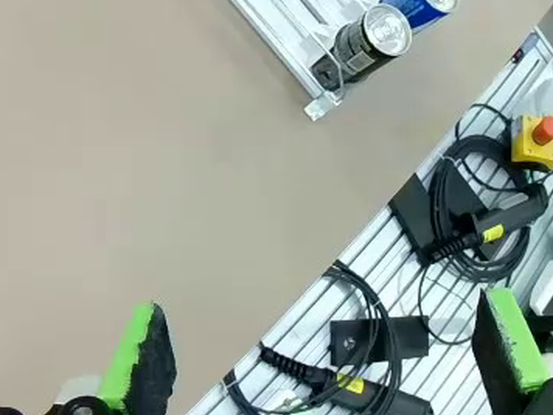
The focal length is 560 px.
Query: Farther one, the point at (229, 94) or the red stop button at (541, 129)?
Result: The red stop button at (541, 129)
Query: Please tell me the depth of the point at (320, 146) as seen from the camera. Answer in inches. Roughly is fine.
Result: 23 inches
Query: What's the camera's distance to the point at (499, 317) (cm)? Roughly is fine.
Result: 12 centimeters
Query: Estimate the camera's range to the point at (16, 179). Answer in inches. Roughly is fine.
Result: 18 inches
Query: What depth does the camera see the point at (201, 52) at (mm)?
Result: 549 millimeters
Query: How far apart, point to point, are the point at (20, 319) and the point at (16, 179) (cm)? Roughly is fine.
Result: 12 centimeters
